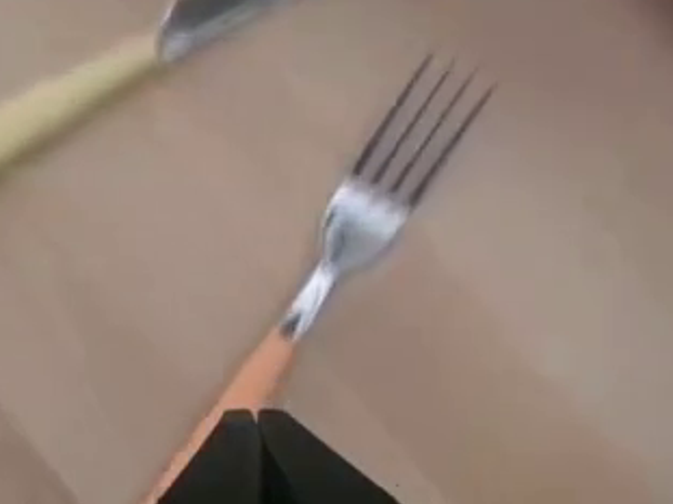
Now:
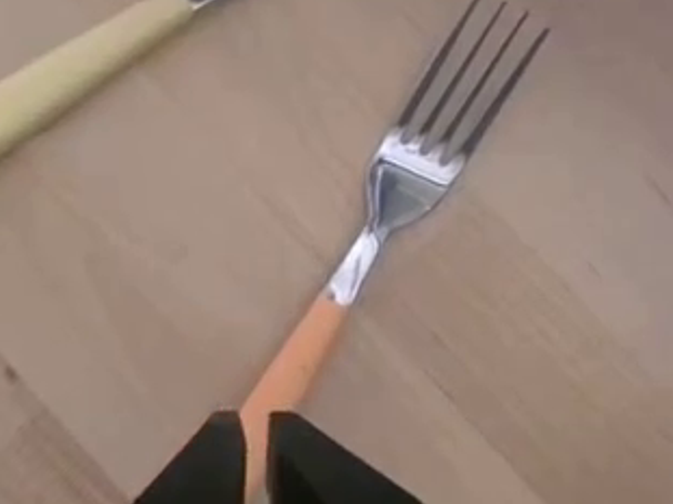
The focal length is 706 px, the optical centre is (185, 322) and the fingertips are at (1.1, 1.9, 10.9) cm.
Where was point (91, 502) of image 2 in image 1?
out of view
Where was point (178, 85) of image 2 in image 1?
[153, 127]
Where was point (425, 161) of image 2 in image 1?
[375, 208]
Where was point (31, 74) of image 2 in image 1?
[16, 109]
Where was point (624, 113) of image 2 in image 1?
[556, 170]
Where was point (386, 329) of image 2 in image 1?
[332, 361]
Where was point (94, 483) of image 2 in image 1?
[53, 493]
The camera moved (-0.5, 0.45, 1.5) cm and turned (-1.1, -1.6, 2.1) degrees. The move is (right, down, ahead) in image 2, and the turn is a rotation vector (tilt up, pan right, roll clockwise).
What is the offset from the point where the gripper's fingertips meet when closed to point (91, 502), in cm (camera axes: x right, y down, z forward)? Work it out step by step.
Same point in image 1: out of view, so can't triangulate
Estimated depth ≈ 22.2 cm
Right of the camera = (x − centre x) × depth ÷ focal length = (91 − 185) × 22.2 ÷ 706 = -3.0 cm
Down from the camera = (y − centre y) × depth ÷ focal length = (502 − 322) × 22.2 ÷ 706 = 5.7 cm
From the fingertips = (right, down, depth) − fingertips = (-3.0, 5.7, 22.2) − (1.1, 1.9, 10.9) = (-4.1, 3.8, 11.3) cm
If I closed now, would that point be between the fingertips? no
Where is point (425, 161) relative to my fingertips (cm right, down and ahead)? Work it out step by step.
Same point in image 1: (375, 208)
Lens distortion: small
Corrected for the turn = (375, 208) rotated by (1.1, 1.6, -2.1) degrees = (392, 186)
Disparity in x = 392 − 425 = -33 px
Pixels from centre = 392 − 185 = 207 px
Depth = (focal length × move right − pixels from centre × move ahead) ÷ disparity = (706 × (-0.5) − 207 × 1.5) ÷ (-33) = (-353 − 310.5) ÷ (-33) = -663.5 ÷ (-33) = 20.1 cm
Right of the camera = (x − centre x) × depth ÷ focal length = (425 − 185) × 20.1 ÷ 706 = 6.8 cm
Down from the camera = (y − centre y) × depth ÷ focal length = (161 − 322) × 20.1 ÷ 706 = -4.6 cm
From the fingertips = (right, down, depth) − fingertips = (6.8, -4.6, 20.1) − (1.1, 1.9, 10.9) = (5.7, -6.5, 9.2) cm
If I closed now, would that point be between the fingertips? no
